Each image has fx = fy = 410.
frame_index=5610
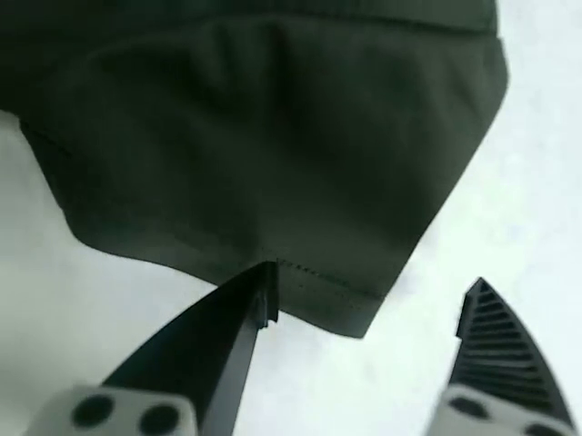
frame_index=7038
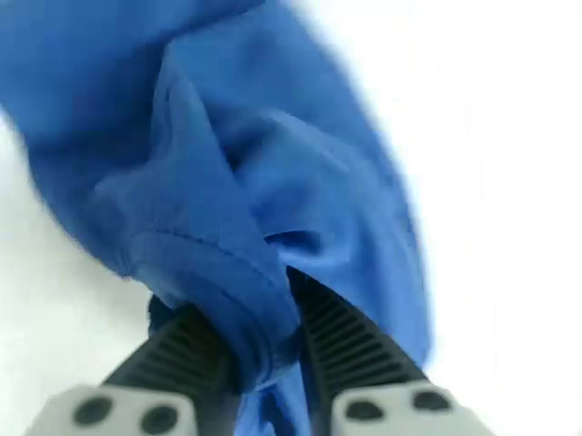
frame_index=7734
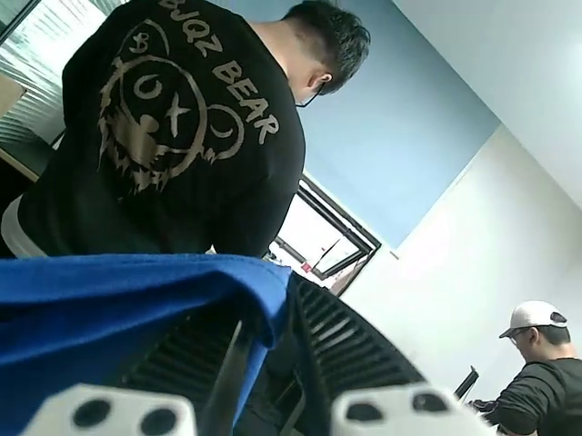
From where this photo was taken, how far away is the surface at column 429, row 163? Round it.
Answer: 250 cm or so.
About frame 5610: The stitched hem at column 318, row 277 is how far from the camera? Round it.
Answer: Maybe 14 cm.
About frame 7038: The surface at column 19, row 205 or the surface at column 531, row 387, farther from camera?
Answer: The surface at column 531, row 387 is more distant.
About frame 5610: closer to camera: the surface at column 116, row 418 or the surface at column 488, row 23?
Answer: The surface at column 116, row 418 is the nearer one.
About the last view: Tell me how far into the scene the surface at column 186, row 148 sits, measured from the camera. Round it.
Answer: Close to 71 cm.
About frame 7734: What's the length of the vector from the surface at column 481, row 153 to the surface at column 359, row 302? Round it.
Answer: Around 120 cm.
